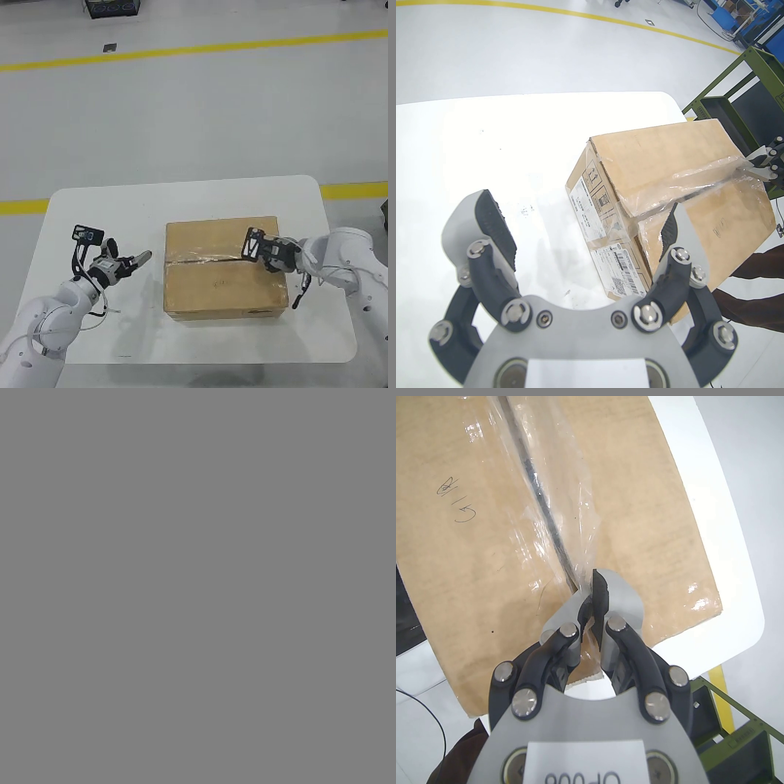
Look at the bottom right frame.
- dist the desk at (734, 562) to the surface at (493, 439): 43.9 cm
- 3D distance between the box at (458, 562) and the surface at (703, 720): 134.2 cm
- the desk at (734, 562) observed depth: 34.3 cm
- which nearer the box at (458, 562) vs the surface at (703, 720): the box at (458, 562)
- the surface at (417, 521) camera distance: 12.9 cm
